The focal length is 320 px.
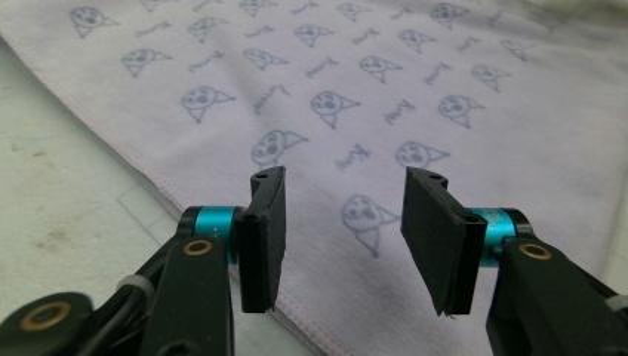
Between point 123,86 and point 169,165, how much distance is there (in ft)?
0.25

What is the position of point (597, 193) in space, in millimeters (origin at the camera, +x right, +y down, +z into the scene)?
(159, 9, 179)

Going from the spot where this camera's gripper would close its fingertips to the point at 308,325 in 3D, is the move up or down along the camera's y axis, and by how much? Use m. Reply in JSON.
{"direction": "down", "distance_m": 0.050}

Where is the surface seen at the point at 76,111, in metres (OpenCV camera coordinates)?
(-0.136, -0.038, 0.183)

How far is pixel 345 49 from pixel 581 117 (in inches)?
6.74

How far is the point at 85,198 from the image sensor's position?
0.15 meters

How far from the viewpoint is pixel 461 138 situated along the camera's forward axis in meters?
0.20

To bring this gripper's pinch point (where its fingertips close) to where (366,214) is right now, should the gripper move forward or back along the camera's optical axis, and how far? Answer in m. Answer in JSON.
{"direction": "forward", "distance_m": 0.045}

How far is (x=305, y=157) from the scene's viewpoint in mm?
176

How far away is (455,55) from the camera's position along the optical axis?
0.25 metres

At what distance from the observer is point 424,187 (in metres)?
0.09

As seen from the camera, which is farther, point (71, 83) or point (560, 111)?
point (560, 111)

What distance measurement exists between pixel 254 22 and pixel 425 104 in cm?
15.2

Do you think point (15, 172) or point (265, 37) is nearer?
point (15, 172)

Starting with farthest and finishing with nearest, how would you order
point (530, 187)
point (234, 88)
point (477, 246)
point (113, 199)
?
point (234, 88), point (530, 187), point (113, 199), point (477, 246)

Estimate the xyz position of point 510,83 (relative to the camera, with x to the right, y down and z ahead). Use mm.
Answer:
(145, -70, 236)

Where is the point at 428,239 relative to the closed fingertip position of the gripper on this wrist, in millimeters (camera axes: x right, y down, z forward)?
(21, 9, -27)

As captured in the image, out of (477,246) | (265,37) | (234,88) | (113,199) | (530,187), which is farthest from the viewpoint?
(265,37)

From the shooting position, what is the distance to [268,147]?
179 millimetres

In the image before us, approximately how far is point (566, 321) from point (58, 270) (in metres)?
0.17

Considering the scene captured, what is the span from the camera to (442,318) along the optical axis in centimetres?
12.9

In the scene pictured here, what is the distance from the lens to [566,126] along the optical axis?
0.21 metres

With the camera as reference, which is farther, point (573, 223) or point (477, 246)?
point (573, 223)

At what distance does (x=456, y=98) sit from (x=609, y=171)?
98 mm

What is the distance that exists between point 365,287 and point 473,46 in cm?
23.0

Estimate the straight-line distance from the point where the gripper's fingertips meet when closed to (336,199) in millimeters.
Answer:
48

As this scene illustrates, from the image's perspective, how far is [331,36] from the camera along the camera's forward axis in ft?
0.84
